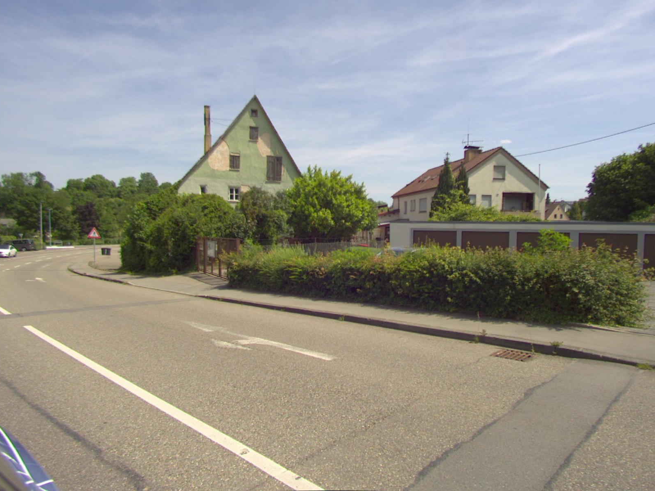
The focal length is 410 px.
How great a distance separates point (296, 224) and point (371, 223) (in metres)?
9.09

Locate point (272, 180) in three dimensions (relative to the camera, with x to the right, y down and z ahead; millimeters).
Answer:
(-4340, -4998, 32494)

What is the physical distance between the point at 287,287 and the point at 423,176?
39.5m

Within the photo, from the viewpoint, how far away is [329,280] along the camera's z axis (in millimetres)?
10890

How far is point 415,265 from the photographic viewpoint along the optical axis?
867 cm

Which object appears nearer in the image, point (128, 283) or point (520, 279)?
point (520, 279)

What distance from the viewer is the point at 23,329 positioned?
25.3 feet

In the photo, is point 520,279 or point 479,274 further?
point 479,274

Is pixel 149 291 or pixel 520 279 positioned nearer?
pixel 520 279

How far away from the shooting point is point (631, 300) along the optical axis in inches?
283

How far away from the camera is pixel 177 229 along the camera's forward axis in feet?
67.0

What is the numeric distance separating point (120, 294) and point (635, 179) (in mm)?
27426

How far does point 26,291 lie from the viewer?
15.6m

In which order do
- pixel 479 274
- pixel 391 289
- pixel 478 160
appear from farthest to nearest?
pixel 478 160 → pixel 391 289 → pixel 479 274

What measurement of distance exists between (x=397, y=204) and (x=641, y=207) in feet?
91.0

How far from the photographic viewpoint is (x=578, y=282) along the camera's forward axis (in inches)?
261

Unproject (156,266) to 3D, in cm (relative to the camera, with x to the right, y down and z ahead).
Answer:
(-915, 112, 2213)

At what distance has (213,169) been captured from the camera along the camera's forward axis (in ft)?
101

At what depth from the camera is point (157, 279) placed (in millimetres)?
19391

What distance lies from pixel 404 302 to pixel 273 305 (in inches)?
126

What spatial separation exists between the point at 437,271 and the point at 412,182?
4265 cm

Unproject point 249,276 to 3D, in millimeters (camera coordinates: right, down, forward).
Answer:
(-2608, 1004, 13649)

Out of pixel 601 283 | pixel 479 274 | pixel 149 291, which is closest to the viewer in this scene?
pixel 601 283
